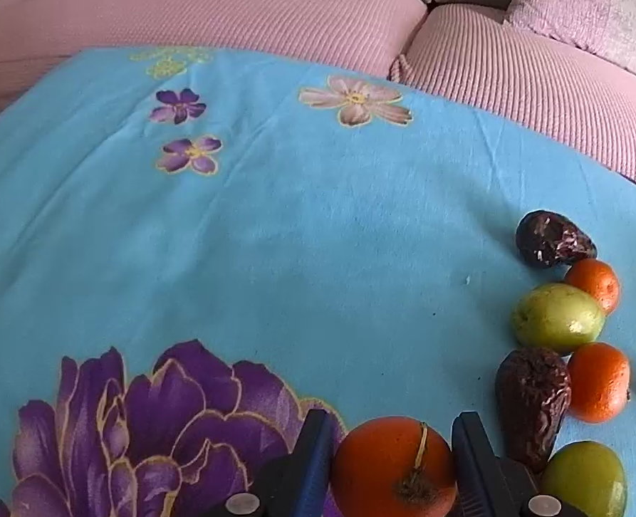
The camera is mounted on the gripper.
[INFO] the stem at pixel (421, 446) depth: 10.5 centimeters.
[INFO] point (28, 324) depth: 17.3 centimeters.
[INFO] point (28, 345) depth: 16.6 centimeters.
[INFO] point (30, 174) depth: 23.8 centimeters.
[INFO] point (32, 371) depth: 15.9 centimeters.
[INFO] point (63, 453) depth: 13.9 centimeters.
